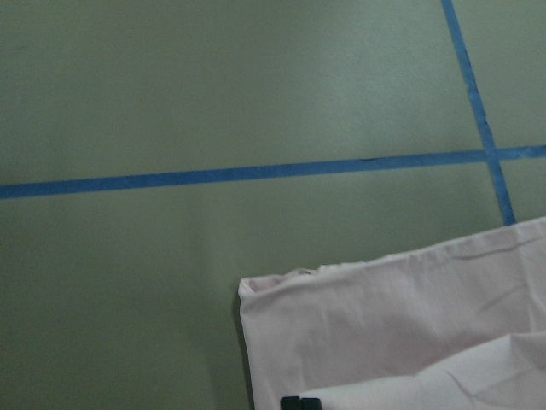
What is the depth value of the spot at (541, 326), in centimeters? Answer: Somewhere near 26.6 centimeters.
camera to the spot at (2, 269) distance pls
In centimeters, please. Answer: 26.0 centimeters from the camera.
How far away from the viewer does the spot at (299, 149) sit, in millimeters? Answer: I'd say 293 millimeters.
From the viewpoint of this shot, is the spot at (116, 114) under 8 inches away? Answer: no
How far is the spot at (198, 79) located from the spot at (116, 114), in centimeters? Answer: Best guess: 6.6 centimeters.
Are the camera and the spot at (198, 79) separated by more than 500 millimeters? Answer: no
